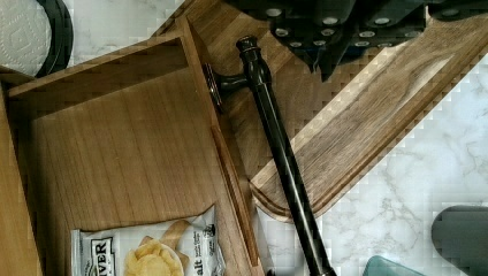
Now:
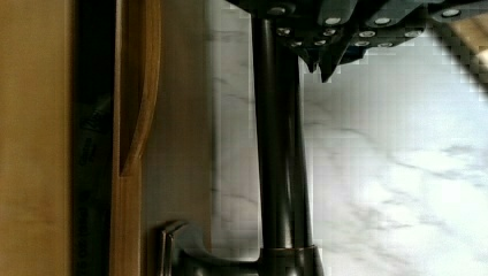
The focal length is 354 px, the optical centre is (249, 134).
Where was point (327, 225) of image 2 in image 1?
out of view
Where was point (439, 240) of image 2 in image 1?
out of view
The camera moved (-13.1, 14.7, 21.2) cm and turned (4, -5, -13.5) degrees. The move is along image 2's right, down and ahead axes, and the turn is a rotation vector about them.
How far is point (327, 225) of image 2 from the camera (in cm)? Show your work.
In image 1: out of view, so can't triangulate
Estimated depth: about 22.5 cm
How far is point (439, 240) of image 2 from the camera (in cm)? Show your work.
In image 1: out of view, so can't triangulate
Estimated depth: about 21.4 cm
